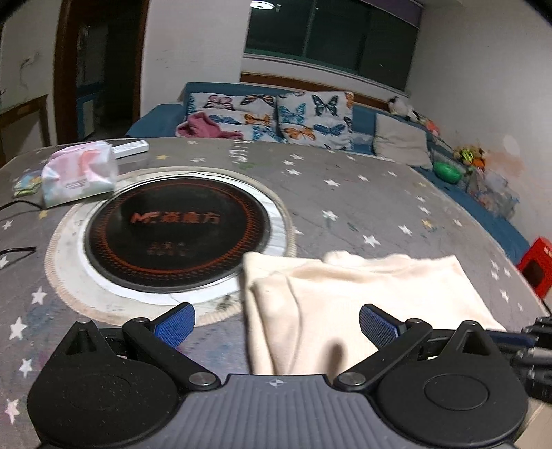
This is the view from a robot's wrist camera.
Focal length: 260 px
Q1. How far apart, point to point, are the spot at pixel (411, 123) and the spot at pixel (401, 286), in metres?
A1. About 2.414 metres apart.

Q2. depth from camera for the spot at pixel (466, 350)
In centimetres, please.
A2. It's 7.2 centimetres away.

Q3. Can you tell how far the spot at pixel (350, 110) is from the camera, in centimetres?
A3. The camera is 177.0 centimetres from the spot at pixel (350, 110).

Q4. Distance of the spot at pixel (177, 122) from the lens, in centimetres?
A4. 134.3 centimetres.

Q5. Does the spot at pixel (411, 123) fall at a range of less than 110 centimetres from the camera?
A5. no

